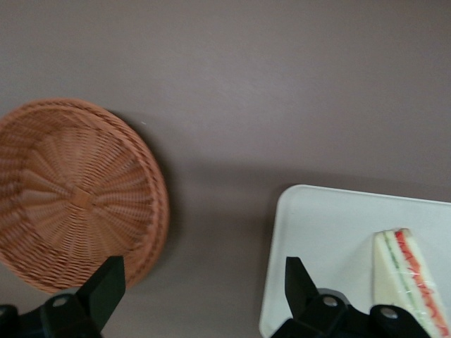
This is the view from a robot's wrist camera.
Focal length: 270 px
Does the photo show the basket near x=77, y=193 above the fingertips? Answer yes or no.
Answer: yes
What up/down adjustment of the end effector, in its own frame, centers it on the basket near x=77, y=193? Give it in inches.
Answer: 0.9 down
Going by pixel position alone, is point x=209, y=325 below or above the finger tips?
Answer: below
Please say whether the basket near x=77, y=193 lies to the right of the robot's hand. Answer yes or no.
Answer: no
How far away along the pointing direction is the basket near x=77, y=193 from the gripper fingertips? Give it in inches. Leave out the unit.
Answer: 10.1
